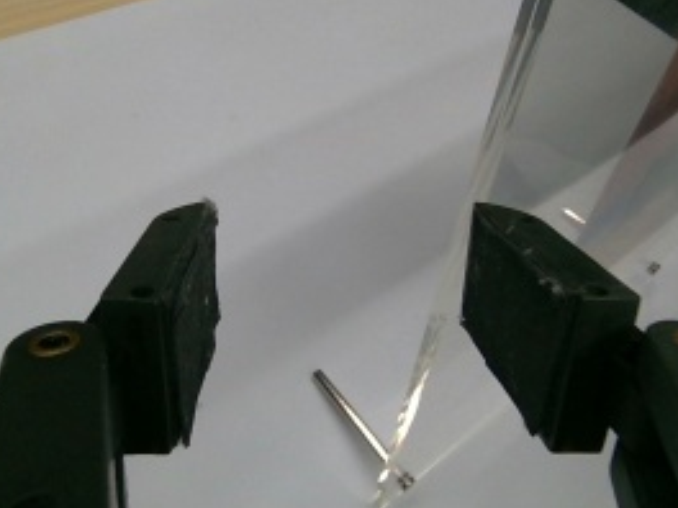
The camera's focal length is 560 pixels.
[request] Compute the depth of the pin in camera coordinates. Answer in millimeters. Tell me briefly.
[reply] Depth: 281 millimetres.
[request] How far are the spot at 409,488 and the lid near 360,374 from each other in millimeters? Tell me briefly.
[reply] The camera can't see the lid from here.
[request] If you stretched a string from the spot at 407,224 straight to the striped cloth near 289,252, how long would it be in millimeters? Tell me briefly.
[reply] I don't see the striped cloth anywhere in the frame.
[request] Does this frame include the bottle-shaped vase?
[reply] No
